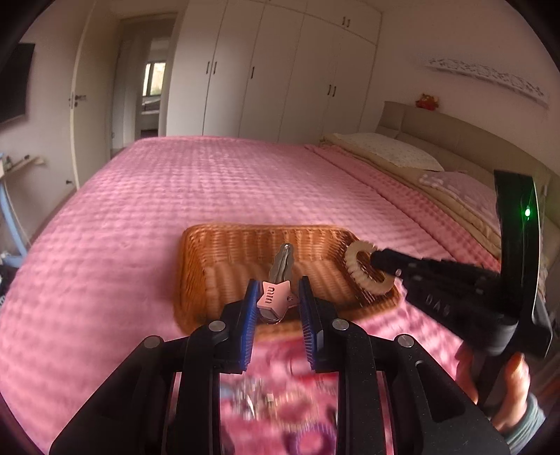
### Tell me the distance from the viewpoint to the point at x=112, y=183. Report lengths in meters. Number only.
0.497

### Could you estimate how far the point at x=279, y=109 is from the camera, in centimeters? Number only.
189.1

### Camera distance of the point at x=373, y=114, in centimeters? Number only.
199.9

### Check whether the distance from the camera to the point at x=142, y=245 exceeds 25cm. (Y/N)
Y.

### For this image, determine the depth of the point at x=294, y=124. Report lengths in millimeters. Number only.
2035

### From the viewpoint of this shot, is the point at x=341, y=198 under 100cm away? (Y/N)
Y.

